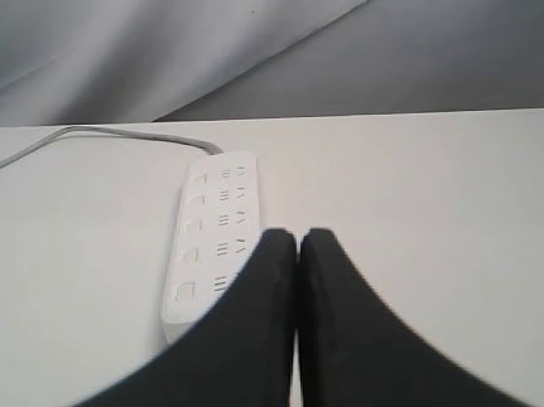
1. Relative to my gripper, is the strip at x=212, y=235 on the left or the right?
From what I can see, left.
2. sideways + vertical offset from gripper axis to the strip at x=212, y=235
It's 0.06 m left and 0.18 m down in the gripper's frame.
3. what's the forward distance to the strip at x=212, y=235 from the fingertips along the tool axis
I'd say 0.34 m.
